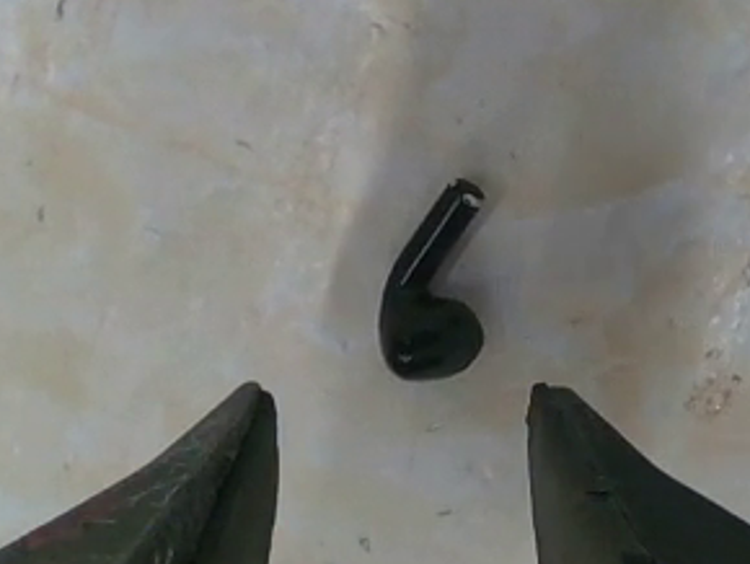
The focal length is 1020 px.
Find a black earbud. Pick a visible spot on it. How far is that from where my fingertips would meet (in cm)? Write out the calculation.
Where the fingertips would meet: at (408, 402), depth ≈ 14.9 cm
Black earbud: at (430, 335), depth ≈ 15.9 cm
Ahead = object depth − fingertip depth = 15.9 − 14.9 = 1.0 cm
Right of the fingertips ≈ 0.3 cm
Down from the fingertips ≈ -0.9 cm
Distance = √(ahead² + right² + down²) = √(1.0² + 0.3² + (-0.9)²) = 1.4 cm
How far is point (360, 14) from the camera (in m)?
0.150
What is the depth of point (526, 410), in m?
0.170
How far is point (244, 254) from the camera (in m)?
0.167
